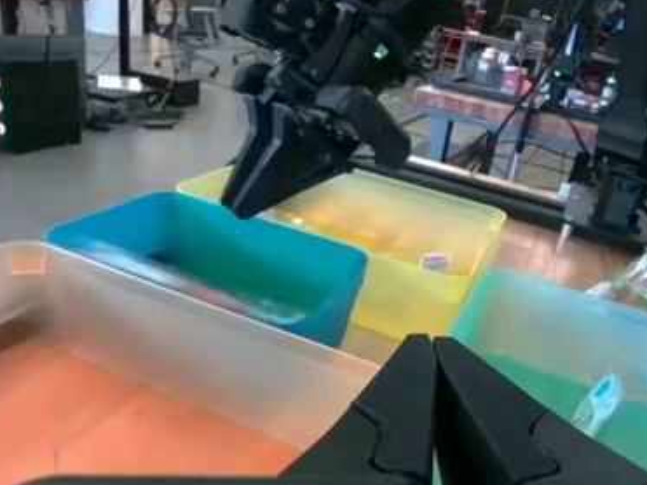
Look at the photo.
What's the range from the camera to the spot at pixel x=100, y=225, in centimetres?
About 42.7cm.
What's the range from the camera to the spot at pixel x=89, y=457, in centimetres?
About 30.7cm.
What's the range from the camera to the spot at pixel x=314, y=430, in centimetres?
About 31.9cm.
